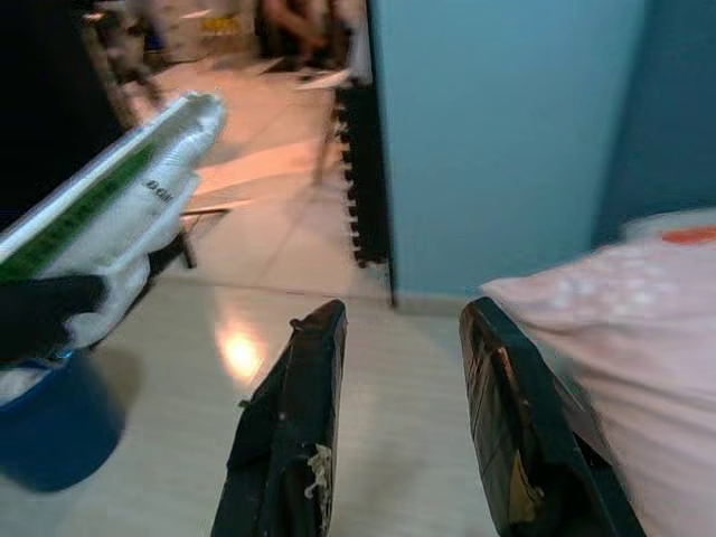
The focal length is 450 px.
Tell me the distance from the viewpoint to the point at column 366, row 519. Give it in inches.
Approximately 31.9 in.

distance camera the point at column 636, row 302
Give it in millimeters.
Estimated at 418 mm.

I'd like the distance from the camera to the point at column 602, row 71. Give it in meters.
The point at column 602, row 71 sits about 0.776 m away.

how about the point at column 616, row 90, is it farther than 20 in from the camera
yes

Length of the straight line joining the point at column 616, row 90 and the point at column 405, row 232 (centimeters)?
Around 49.8 cm, point to point.

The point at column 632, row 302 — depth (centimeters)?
Somewhere near 42.0 cm.

